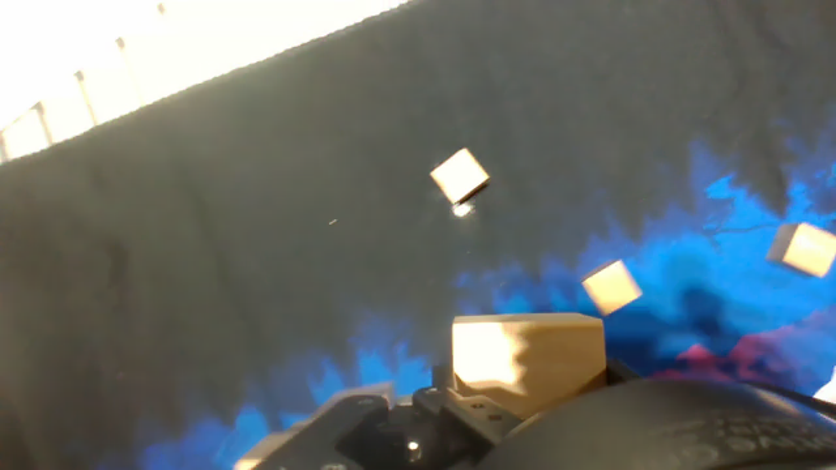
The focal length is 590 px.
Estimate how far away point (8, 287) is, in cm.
51.1
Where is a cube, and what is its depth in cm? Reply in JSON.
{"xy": [610, 286], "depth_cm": 43.6}
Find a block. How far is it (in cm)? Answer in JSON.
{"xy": [802, 248], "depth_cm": 42.3}
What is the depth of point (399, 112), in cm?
48.1
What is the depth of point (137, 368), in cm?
50.1
